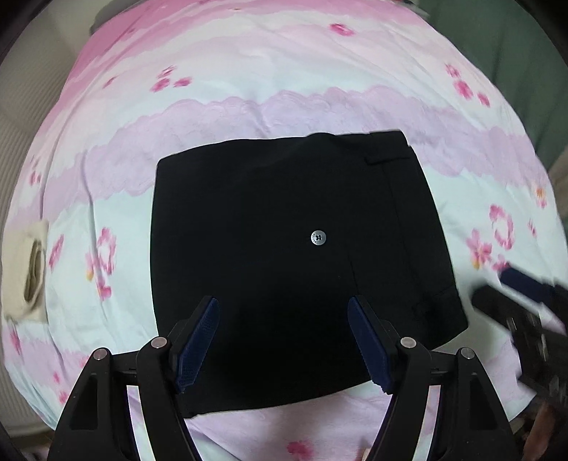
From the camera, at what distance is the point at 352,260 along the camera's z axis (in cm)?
20.5

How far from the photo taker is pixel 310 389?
168mm

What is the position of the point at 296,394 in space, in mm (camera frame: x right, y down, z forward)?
(12, 153, 167)

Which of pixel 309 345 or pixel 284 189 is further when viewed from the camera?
pixel 284 189

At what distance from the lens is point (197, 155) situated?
24.0 cm

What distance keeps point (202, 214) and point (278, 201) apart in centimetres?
8.3

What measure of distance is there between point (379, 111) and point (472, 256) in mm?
221

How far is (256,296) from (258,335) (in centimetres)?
3.7

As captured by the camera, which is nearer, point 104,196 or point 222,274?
point 222,274

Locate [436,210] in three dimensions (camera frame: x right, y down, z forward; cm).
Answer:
(17.8, -2.5, 21.5)

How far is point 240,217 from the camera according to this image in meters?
0.22

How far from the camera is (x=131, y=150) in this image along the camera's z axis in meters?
0.26

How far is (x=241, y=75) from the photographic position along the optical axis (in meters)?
0.28

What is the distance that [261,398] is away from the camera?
0.547 feet

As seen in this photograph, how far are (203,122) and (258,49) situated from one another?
7.51 inches

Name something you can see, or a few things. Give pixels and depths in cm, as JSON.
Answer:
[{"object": "pink flowered bedspread", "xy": [286, 86], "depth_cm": 26.5}, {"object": "silver button", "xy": [317, 238], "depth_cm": 21.2}, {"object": "black pants", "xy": [286, 249], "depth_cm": 21.2}]

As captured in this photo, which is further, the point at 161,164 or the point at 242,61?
the point at 242,61

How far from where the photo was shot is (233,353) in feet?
0.59
